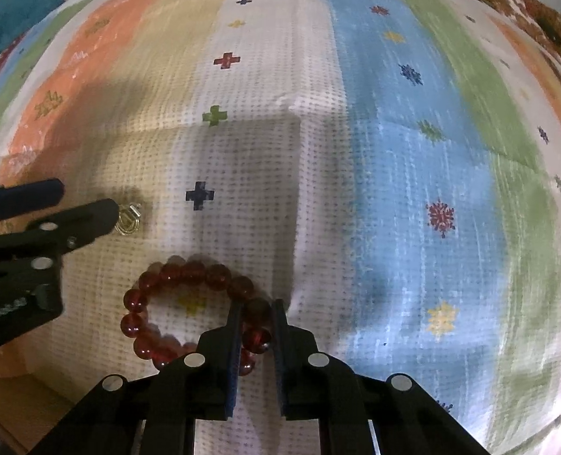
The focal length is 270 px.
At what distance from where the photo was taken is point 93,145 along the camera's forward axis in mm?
153

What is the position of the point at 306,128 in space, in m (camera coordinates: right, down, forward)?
(0.016, -0.057, 0.147)

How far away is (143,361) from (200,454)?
0.060 metres

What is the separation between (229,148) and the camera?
0.476 feet

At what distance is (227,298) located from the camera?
122mm

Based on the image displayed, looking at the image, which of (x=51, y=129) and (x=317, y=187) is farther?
(x=51, y=129)

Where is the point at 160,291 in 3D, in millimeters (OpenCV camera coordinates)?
(-61, 32, 124)

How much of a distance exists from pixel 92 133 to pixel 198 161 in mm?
101

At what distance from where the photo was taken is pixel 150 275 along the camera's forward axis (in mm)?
122

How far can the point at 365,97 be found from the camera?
0.156 meters

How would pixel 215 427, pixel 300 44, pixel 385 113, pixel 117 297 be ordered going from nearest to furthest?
pixel 215 427 → pixel 117 297 → pixel 385 113 → pixel 300 44

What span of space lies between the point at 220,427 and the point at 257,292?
7.3 centimetres

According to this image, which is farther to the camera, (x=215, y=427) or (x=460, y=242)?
(x=460, y=242)

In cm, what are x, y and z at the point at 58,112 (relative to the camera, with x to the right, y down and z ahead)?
(-19.8, -11.1, 16.4)

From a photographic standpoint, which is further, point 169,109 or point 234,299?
point 169,109

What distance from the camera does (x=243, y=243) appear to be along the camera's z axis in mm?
130

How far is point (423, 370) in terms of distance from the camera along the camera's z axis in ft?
0.367

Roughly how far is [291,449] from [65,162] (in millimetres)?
238

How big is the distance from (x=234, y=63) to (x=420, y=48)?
0.562 ft

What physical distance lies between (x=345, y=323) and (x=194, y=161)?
0.118m

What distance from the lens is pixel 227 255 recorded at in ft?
0.421

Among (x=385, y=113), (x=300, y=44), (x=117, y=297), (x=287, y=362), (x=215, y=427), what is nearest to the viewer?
(x=287, y=362)

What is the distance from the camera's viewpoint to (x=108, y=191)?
14.1 centimetres
